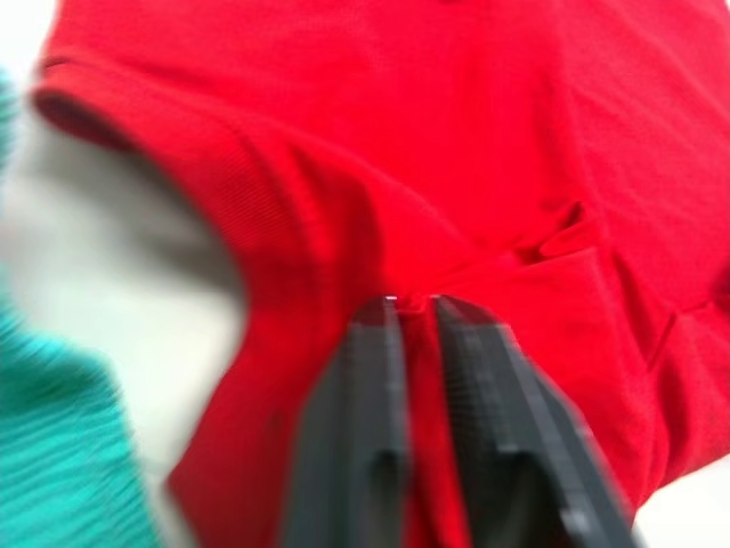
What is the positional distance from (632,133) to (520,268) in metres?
0.10

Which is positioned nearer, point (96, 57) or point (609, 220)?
point (96, 57)

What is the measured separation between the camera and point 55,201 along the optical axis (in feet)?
0.34

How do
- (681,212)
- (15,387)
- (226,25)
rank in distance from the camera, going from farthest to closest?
(681,212) → (226,25) → (15,387)

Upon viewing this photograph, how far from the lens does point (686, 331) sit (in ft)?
0.47

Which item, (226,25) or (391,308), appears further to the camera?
(226,25)

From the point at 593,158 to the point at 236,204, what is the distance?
12.8 centimetres

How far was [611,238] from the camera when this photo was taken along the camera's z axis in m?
0.15

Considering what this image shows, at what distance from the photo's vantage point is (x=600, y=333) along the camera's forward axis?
0.12 metres

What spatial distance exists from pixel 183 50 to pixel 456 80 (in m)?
0.08

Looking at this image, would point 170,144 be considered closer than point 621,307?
Yes

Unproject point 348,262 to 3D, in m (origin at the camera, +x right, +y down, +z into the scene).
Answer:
(-0.004, -0.002, 0.100)

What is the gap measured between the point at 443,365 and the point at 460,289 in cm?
3.5

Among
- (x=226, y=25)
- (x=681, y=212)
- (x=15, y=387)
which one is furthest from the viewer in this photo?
(x=681, y=212)

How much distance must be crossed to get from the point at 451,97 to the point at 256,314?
9.4cm

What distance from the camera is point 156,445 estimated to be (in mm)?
96

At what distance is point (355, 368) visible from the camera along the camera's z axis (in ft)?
0.22

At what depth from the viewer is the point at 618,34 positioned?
0.20 m

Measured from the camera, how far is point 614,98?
179mm

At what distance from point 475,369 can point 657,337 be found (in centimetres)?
10.3

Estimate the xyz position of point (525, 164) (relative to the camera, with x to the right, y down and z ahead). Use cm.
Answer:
(5.1, -3.5, 14.4)

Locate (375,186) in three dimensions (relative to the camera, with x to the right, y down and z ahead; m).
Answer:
(0.002, -0.020, 0.106)

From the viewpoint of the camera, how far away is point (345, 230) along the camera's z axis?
0.10m
